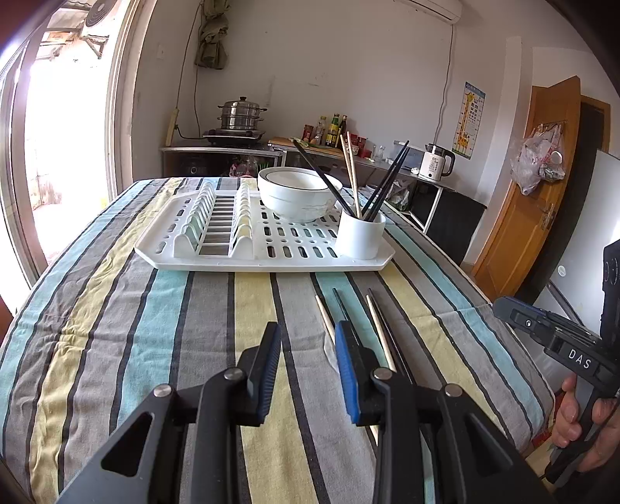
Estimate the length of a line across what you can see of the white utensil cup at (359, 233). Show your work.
True size ≈ 6.5 cm
Edges: (338, 229), (381, 238)
Size in the image = √((381 − 338)² + (238 − 229)²) = 44 px
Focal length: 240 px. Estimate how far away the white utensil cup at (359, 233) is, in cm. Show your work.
Distance from the camera = focal length × true size / size in the image = 240 × 6.5 / 44 = 35.5 cm
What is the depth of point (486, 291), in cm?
154.8
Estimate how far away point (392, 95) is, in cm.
133.0
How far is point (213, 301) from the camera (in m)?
0.243
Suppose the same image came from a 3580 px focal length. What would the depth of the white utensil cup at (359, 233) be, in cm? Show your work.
Distance from the camera = focal length × true size / size in the image = 3580 × 6.5 / 44 = 528.9 cm
